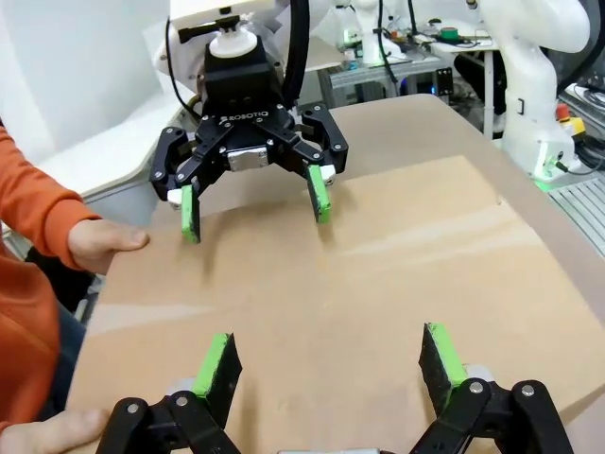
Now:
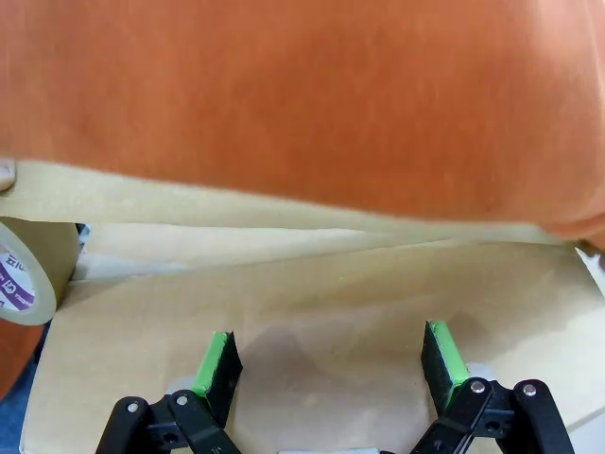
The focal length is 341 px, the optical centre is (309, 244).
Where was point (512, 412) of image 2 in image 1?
on the gripper
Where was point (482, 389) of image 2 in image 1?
on the gripper
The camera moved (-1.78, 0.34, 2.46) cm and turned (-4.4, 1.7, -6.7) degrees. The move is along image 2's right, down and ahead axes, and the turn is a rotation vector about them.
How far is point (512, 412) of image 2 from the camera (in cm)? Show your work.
Same point in image 1: it moves with the camera, so can't triangulate
Depth by eye ≈ 10.0 cm
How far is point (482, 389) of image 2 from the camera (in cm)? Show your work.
Same point in image 1: it moves with the camera, so can't triangulate
Depth by eye ≈ 11.1 cm
